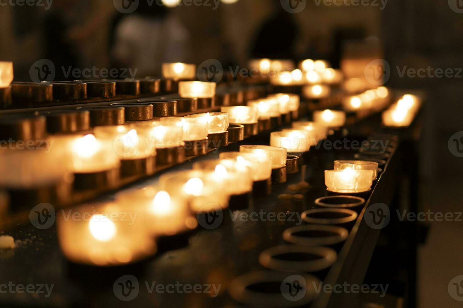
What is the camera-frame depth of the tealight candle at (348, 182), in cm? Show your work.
Edges: (324, 179), (373, 179)
Actual span parallel to the image plane ≈ 5.6 cm
Span in the image = 373 - 324 = 49 px
Focal length ≈ 1100 px
Depth = focal length × actual span / span in the image = 1100 × 5.6 / 49 = 125.7 cm
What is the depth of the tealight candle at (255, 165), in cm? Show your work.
Edges: (219, 158), (271, 162)
Actual span parallel to the image plane ≈ 5.8 cm
Span in the image = √((271 - 219)² + (162 - 158)²) = 52 px
Depth = focal length × actual span / span in the image = 1100 × 5.8 / 52 = 122.7 cm
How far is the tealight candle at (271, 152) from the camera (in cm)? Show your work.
Edges: (239, 150), (286, 157)
Actual span parallel to the image plane ≈ 5.5 cm
Span in the image = √((286 - 239)² + (157 - 150)²) = 48 px
Depth = focal length × actual span / span in the image = 1100 × 5.5 / 48 = 126.0 cm
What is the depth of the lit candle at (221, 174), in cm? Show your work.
Edges: (205, 160), (249, 192)
Actual span parallel to the image plane ≈ 5.8 cm
Span in the image = √((249 - 205)² + (192 - 160)²) = 54 px
Depth = focal length × actual span / span in the image = 1100 × 5.8 / 54 = 118.1 cm
